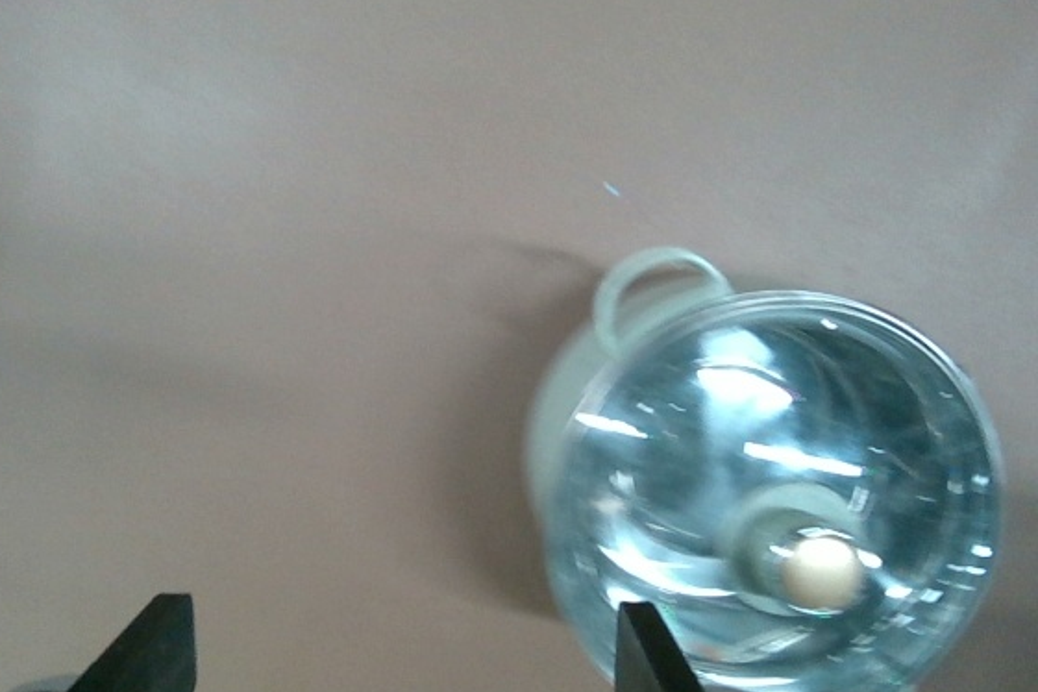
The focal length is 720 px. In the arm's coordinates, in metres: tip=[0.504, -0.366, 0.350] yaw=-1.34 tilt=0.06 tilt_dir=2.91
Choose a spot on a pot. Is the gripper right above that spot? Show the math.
Pot: pixel (778, 507)
Spot straight below the gripper: (451, 382)
Offset right in the image: about 0.165 m
Offset up in the image: about -0.038 m
Image right, in the arm's axes = (cos(yaw), sin(yaw)) = (cos(-1.34), sin(-1.34)) = (0.229, -0.973)
Image up, in the arm's axes = (-sin(yaw), cos(yaw)) = (0.973, 0.229)
Move = offset right * image right + offset up * image up = 0.165 * (0.229, -0.973) + (-0.038) * (0.973, 0.229) = (0.001, -0.169) m
Goal = tip + move = (0.504, -0.366) + (0.001, -0.169) = (0.505, -0.535) m
Length of the move = sqrt(0.001^2 + (-0.169)^2) = 0.169 m
Lined up (within 0.02 m)? 0.169 >= 0.02, so no
